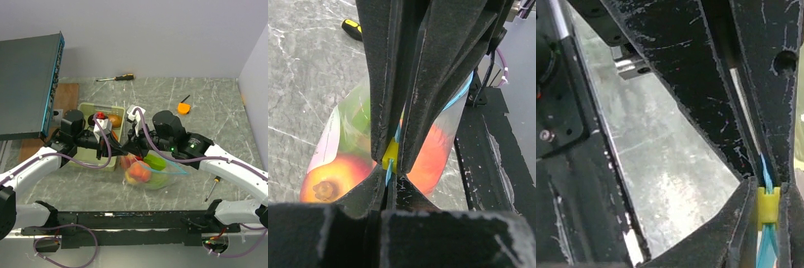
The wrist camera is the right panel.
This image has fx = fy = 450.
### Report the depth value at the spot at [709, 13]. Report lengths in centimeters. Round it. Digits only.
12

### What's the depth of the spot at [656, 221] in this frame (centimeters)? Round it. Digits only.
42

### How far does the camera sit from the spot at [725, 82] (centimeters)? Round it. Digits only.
13

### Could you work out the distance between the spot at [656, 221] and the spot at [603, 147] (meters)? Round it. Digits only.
0.09

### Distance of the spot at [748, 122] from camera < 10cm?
No.

